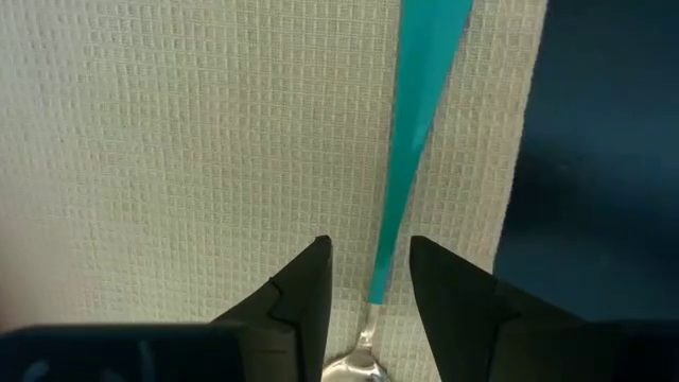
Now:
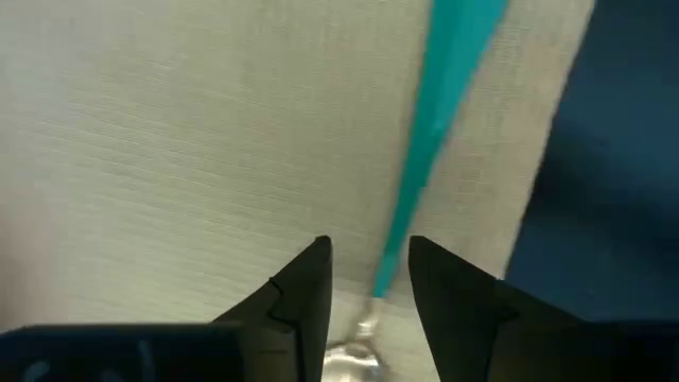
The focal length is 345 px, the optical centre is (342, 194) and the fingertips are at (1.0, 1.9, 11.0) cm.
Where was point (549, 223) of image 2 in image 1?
[533, 233]
